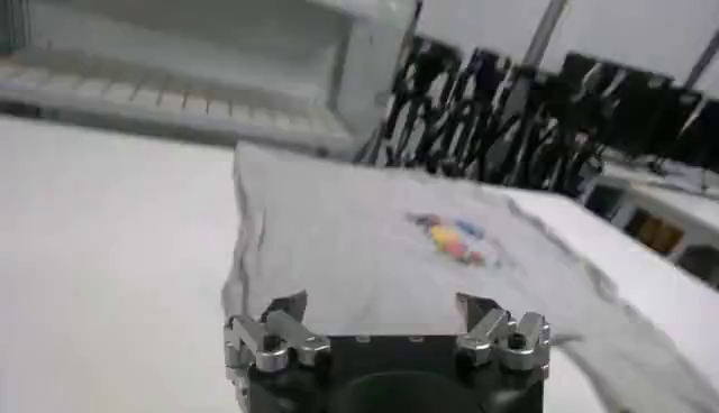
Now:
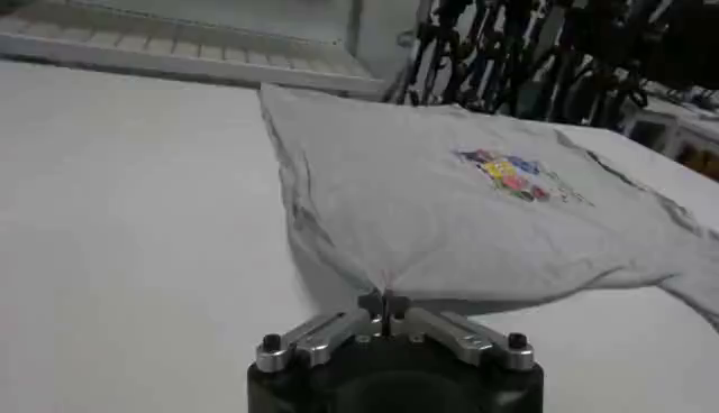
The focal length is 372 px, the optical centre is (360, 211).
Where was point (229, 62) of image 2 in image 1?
[212, 115]
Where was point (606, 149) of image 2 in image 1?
[553, 218]
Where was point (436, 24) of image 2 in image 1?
[410, 88]
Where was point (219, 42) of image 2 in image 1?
[205, 94]
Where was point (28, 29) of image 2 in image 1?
[20, 76]
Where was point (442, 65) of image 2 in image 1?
[415, 126]
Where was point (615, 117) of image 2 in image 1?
[575, 179]
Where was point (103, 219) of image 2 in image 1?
[65, 283]
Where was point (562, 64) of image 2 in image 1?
[526, 128]
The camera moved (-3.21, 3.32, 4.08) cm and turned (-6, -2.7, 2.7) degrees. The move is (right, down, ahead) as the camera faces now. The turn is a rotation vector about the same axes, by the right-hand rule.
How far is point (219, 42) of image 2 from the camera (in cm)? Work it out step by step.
Same point in image 1: (205, 94)
Lens distortion: small
With the camera's turn undone = (205, 94) rotated by (6, 2.7, -2.7) degrees = (213, 60)
Shift in y = 60 - 42 = 18 px
Pixels from centre = 60 - 211 = -151 px
Depth = (focal length × move down - pixels from centre × move ahead) / shift = (372 × 3.32 - (-151) × 4.08) / 18 = (1235.04 - (-616.08)) / 18 = 1851.12 / 18 = 102.8 cm
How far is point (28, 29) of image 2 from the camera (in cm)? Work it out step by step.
Same point in image 1: (20, 76)
Lens distortion: small
With the camera's turn undone = (20, 76) rotated by (6, 2.7, -2.7) degrees = (31, 53)
Shift in y = 53 - 29 = 24 px
Pixels from centre = 53 - 211 = -158 px
Depth = (focal length × move down - pixels from centre × move ahead) / shift = (372 × 3.32 - (-158) × 4.08) / 24 = (1235.04 - (-644.64)) / 24 = 1879.68 / 24 = 78.3 cm
